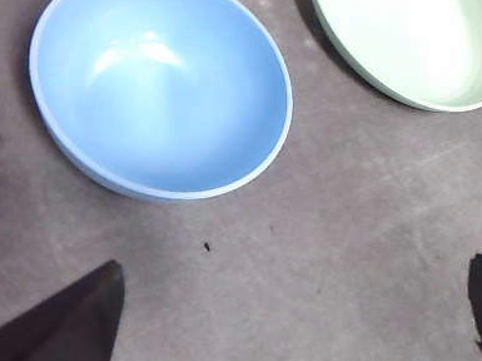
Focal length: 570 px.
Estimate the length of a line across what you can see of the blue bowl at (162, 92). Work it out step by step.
Physical span ≈ 13.9 cm
Edge pixels: (31, 82), (289, 82)
Span in pixels = 289 - 31 = 258 px
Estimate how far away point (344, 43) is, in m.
0.406
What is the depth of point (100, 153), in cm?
30.3
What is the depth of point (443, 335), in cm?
37.5
